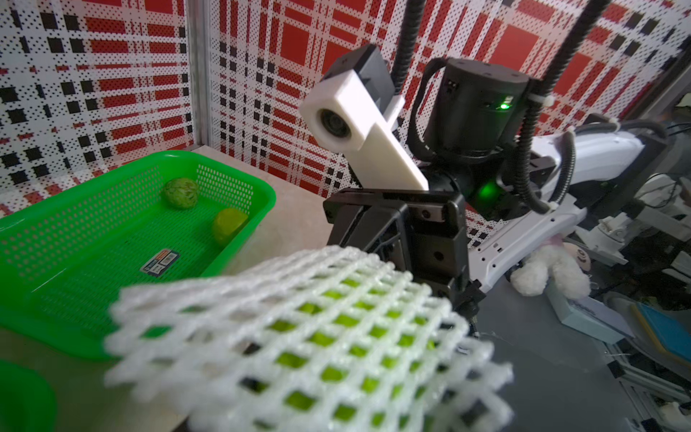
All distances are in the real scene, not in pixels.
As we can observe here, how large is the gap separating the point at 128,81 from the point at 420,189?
704 millimetres

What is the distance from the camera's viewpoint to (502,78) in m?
0.168

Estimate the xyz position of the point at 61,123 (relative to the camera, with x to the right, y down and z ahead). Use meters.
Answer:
(-0.547, -0.160, 0.460)

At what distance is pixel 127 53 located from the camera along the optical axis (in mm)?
513

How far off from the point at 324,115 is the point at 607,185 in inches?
16.47

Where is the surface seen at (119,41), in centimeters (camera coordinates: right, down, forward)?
(-46.6, -32.6, 49.2)

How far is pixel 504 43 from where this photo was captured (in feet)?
1.673

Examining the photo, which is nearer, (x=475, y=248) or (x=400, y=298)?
(x=400, y=298)

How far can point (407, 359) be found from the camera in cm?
6.0

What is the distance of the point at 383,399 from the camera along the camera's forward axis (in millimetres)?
52

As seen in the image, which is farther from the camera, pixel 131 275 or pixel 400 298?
pixel 131 275

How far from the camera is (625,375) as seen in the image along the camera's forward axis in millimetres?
563

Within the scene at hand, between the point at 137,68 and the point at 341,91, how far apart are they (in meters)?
0.684

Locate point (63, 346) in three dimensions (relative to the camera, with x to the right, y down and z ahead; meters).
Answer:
(-0.287, 0.125, 0.243)

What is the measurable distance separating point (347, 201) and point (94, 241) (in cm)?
49.2

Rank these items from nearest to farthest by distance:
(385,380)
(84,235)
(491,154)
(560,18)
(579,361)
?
(385,380) → (491,154) → (84,235) → (560,18) → (579,361)

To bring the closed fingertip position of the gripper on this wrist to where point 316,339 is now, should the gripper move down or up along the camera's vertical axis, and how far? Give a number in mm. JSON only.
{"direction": "up", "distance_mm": 22}

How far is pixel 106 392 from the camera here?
297 millimetres

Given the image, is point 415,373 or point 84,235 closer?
point 415,373

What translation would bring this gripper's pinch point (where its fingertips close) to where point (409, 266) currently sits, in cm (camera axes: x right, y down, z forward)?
(3.9, -1.8, 6.2)

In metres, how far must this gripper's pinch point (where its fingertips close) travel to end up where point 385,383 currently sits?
0.045

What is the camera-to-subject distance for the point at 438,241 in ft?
0.493

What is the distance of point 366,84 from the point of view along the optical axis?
124mm

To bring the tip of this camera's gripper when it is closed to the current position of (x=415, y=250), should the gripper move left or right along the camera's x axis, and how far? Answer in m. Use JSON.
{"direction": "right", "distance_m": 0.044}

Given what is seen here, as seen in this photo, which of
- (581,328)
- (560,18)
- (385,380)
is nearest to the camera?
(385,380)

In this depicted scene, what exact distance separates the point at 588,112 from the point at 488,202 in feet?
1.739

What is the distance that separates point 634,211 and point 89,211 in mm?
839
